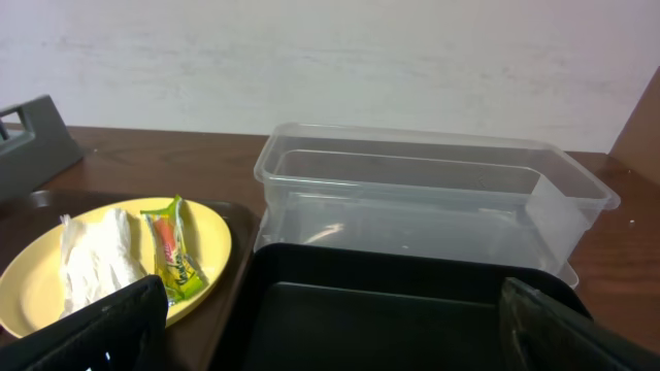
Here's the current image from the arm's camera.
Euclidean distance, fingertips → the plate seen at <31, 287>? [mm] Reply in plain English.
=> 320 millimetres from the fingertips.
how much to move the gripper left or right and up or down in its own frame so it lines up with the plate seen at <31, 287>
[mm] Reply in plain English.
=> Go 254 millimetres to the left and 127 millimetres down.
